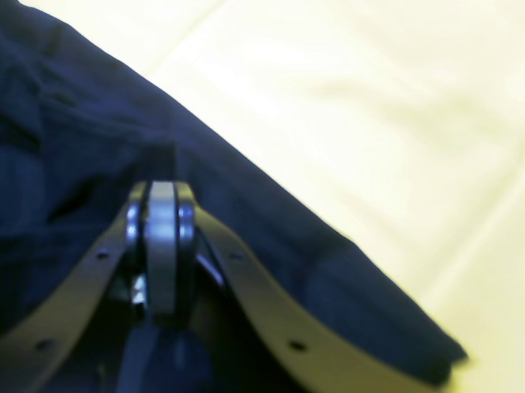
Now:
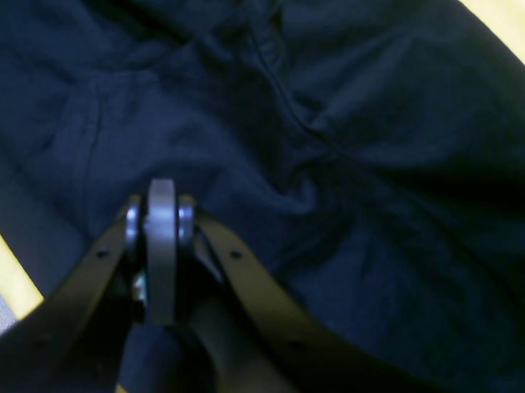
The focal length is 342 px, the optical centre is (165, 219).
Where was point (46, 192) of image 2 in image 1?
out of view
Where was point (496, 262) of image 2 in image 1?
hidden
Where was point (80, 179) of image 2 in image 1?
out of view
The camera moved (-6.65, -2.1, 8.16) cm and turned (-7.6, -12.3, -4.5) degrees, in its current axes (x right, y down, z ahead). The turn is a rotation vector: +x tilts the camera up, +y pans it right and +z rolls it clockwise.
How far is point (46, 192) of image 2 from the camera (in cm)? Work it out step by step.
Match in image 1: out of view, so can't triangulate
Depth ≈ 20.6 cm
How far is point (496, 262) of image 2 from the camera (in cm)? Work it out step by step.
Match in image 1: hidden, so can't triangulate
Depth ≈ 15.0 cm
